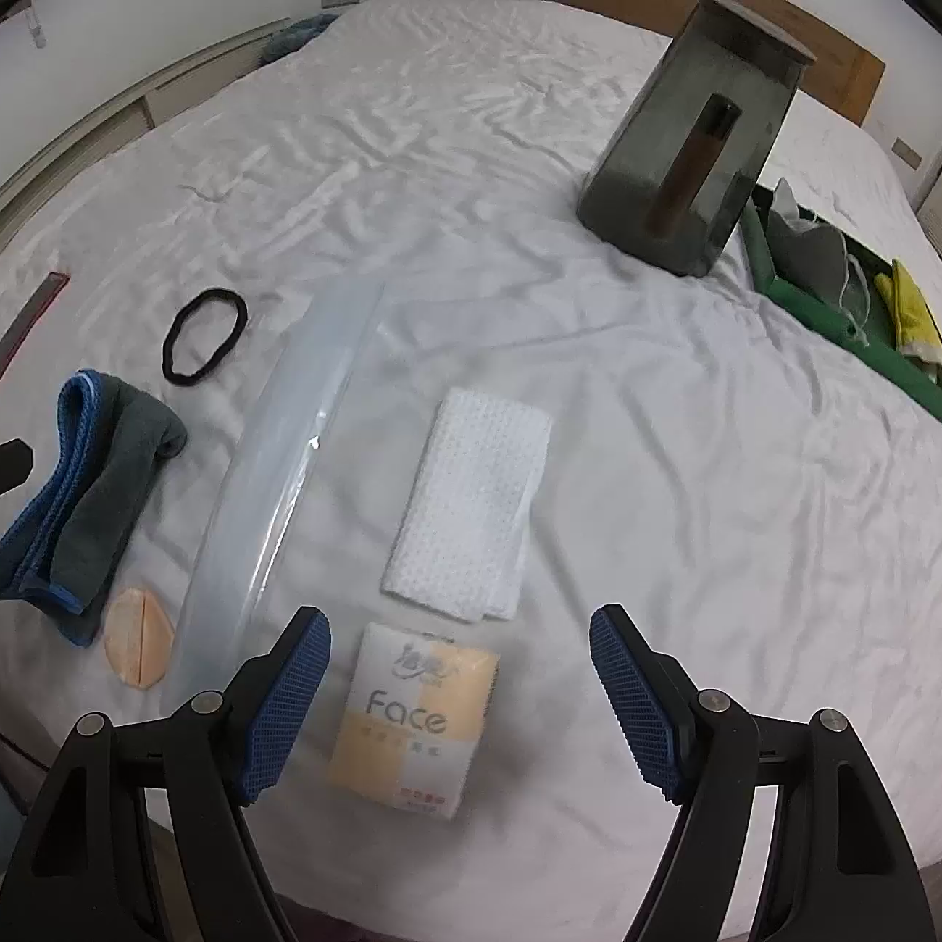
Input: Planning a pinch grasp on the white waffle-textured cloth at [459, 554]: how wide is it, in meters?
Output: 0.058 m.
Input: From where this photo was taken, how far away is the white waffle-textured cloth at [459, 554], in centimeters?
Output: 20.8 cm.
